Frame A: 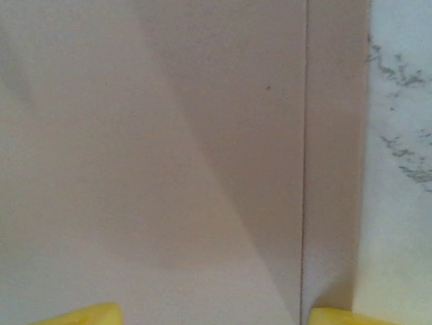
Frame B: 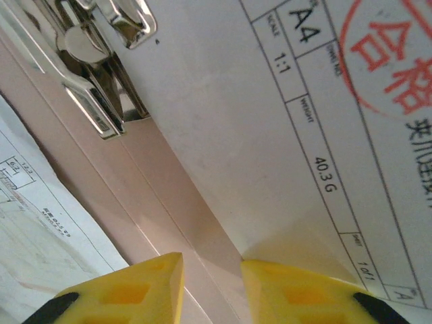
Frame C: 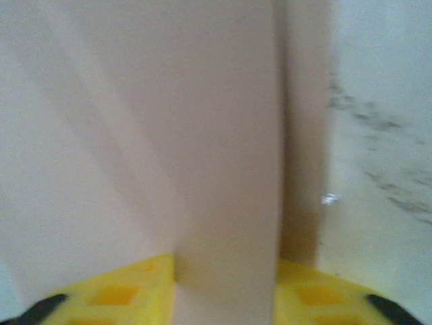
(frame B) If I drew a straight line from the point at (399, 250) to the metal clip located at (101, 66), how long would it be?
Straight-line distance, the point at (399, 250) to the metal clip located at (101, 66): 7.9 cm.
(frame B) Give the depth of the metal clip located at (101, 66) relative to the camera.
The estimated depth of the metal clip located at (101, 66) from the camera is 6.3 cm.
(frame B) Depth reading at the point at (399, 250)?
Along the camera's viewing axis, the point at (399, 250) is 5.7 cm out.
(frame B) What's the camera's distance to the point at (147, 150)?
The distance between the lens and the point at (147, 150) is 7.7 cm.
